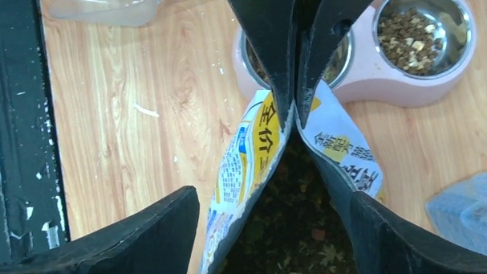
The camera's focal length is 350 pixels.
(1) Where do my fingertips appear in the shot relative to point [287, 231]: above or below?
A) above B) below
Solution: A)
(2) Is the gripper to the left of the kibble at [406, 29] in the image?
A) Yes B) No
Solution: A)
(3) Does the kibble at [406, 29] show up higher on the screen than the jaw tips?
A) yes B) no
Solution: A)
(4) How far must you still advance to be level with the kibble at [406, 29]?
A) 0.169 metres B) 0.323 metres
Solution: B)
